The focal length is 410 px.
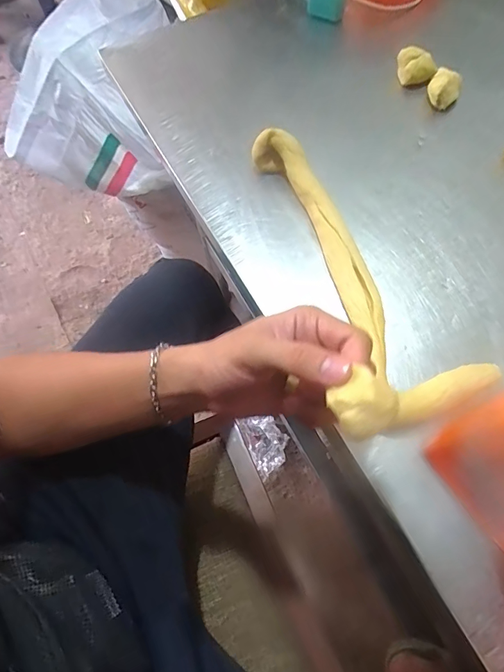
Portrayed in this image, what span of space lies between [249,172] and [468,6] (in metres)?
0.435

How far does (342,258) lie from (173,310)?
0.249 m

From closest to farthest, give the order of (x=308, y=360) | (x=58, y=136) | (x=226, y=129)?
(x=308, y=360)
(x=226, y=129)
(x=58, y=136)

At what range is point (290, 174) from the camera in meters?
0.431

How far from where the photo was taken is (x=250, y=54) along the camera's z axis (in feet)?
1.779

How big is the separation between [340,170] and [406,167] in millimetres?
78

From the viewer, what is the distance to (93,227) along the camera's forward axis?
140.5 centimetres

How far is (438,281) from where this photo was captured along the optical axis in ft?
1.292

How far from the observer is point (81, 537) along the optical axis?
0.419 meters

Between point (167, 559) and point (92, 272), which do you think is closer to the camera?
point (167, 559)

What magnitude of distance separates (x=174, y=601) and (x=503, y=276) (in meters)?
0.463

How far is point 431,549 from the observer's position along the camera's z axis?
0.305 metres

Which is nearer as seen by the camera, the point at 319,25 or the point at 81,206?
the point at 319,25

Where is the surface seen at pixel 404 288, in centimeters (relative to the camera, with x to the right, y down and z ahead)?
(14.4, -4.5, 39.0)

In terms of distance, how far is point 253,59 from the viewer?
0.536m

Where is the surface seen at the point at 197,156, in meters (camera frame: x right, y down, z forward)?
(-0.061, -0.201, 0.473)

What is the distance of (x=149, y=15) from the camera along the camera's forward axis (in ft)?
2.198

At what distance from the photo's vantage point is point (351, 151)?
45.4 centimetres

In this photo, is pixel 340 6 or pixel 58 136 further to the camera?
pixel 58 136

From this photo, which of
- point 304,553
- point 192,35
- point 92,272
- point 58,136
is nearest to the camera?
point 192,35

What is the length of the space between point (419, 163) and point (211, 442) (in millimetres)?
474

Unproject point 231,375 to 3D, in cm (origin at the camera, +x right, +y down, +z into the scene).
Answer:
(-1.3, 2.6, 26.4)

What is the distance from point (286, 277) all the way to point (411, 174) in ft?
0.607
